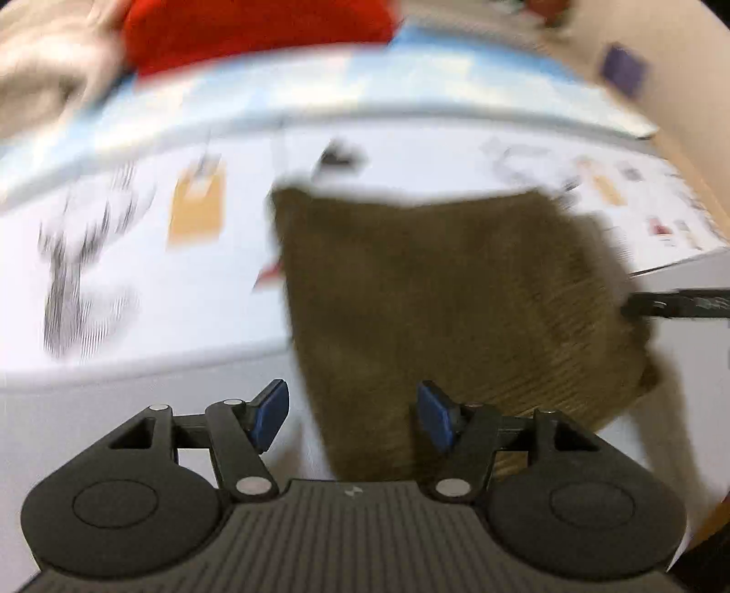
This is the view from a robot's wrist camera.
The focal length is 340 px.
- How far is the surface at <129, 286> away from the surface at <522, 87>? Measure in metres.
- 0.88 metres
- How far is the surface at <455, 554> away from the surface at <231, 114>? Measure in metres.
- 0.55 metres
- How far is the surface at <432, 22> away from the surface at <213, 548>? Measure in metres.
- 1.38 metres
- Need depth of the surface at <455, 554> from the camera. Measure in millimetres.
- 42 millimetres
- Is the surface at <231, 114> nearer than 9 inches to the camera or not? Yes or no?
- no
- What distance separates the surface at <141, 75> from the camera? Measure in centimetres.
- 47 centimetres
